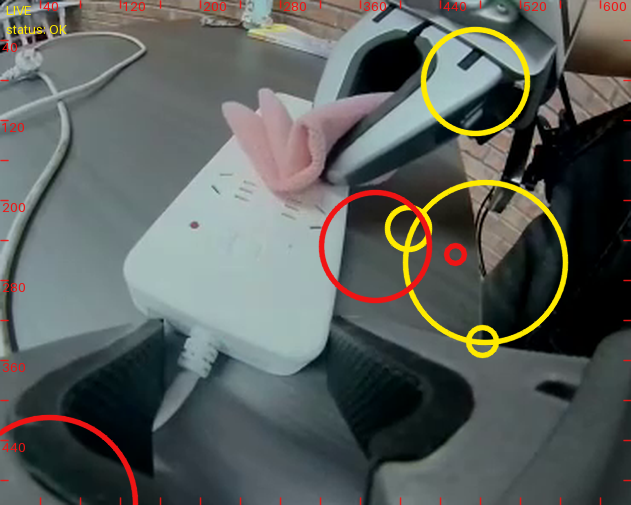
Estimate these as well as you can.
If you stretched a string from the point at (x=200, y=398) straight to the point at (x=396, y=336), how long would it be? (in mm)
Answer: Just about 76 mm.
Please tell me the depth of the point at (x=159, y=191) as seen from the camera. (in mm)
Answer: It's roughly 140 mm from the lens.
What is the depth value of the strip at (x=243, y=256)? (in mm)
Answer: 104 mm, roughly.
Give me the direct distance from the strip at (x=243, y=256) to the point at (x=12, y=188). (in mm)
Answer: Straight line: 171 mm.
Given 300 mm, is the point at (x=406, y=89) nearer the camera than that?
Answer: Yes.
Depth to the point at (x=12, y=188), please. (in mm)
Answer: 93 mm from the camera.
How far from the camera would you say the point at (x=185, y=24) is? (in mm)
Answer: Its depth is about 472 mm.
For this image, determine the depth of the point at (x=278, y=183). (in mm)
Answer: 127 mm.
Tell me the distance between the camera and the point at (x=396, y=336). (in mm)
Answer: Depth: 80 mm.
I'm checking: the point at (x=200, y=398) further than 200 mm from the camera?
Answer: No.
